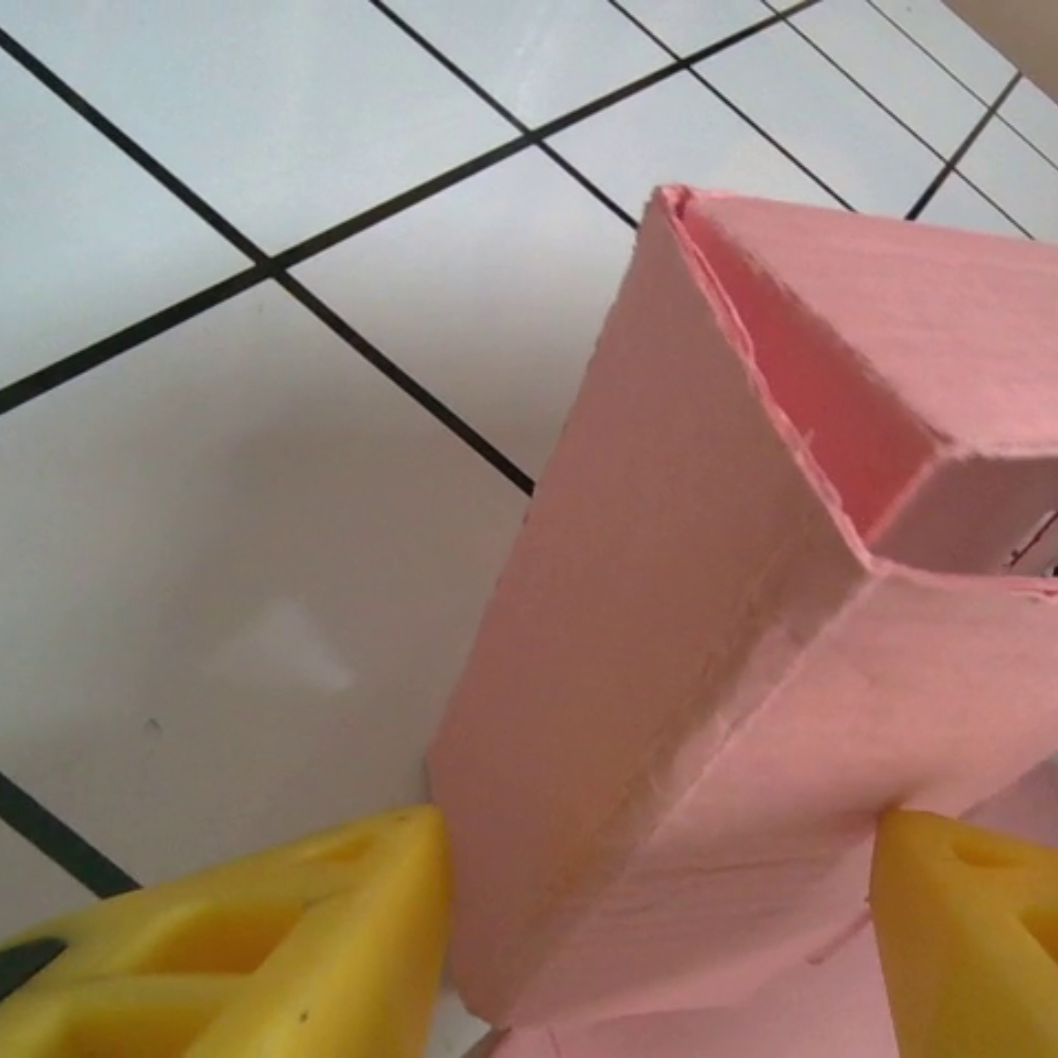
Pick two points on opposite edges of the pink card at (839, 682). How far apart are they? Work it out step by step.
Real span ≈ 12.1 cm
Edge pixels: (711, 1004), (1017, 241)
Apparent span = √((1017 − 711)² + (1004 − 241)²) = 822 px
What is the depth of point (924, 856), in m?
0.079
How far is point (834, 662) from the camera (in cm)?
6.5
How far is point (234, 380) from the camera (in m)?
0.163
